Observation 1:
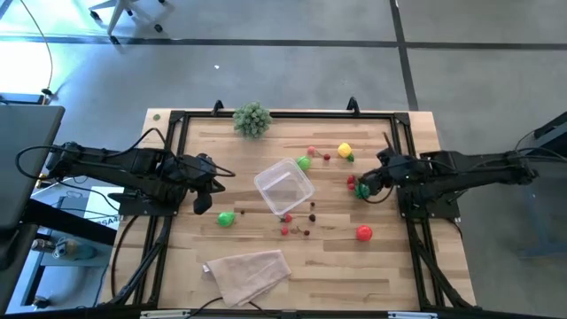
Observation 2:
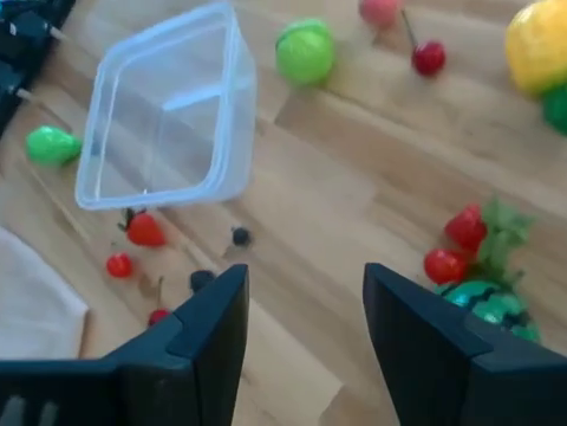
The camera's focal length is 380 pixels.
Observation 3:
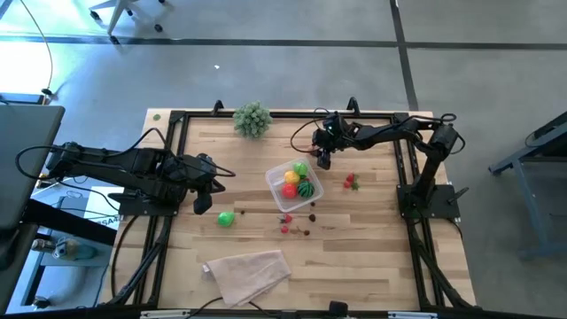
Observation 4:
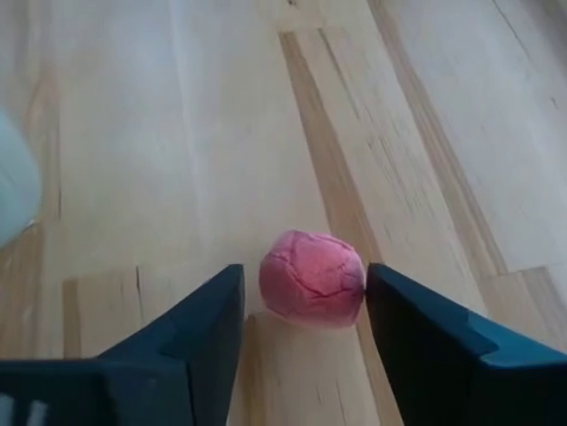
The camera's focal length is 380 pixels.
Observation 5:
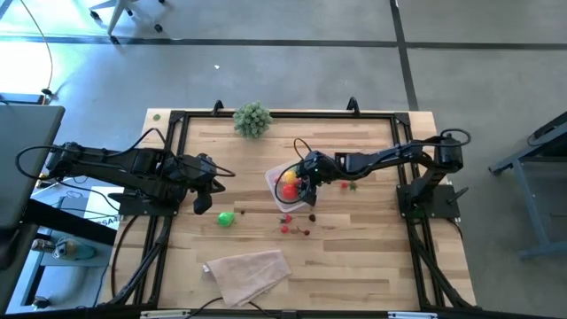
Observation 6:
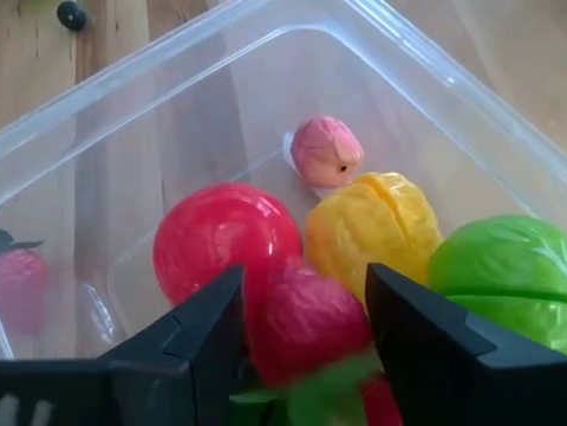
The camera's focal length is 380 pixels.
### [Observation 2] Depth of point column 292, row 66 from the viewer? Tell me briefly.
I'd say 31.1 cm.

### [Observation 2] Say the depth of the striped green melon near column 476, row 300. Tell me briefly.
Roughly 19.1 cm.

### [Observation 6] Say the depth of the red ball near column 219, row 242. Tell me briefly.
That's 12.1 cm.

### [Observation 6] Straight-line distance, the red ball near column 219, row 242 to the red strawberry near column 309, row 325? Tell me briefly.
Just about 4.2 cm.

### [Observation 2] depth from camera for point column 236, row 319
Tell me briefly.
I'd estimate 8.4 cm.

